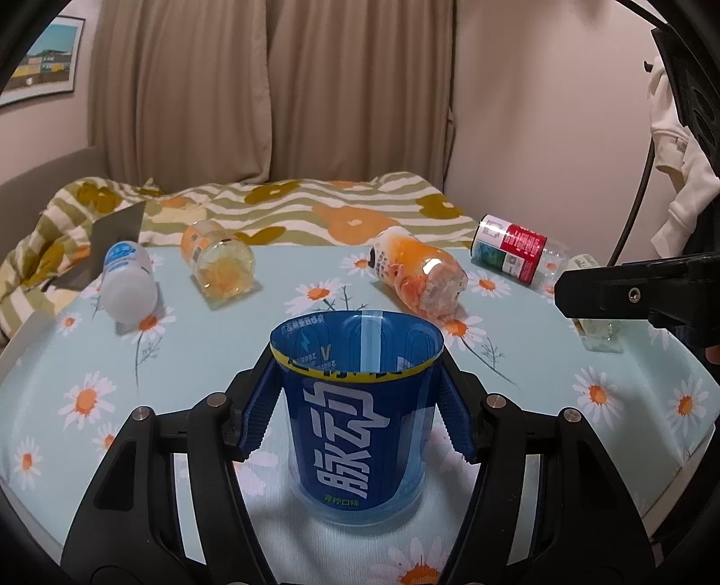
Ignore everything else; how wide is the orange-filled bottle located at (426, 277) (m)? 0.05 m
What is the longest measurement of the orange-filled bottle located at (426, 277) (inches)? 4 in
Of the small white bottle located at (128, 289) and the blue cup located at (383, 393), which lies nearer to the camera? the blue cup
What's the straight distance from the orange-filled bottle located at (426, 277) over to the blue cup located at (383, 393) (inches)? 6 in
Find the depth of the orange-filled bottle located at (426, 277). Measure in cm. 22 cm
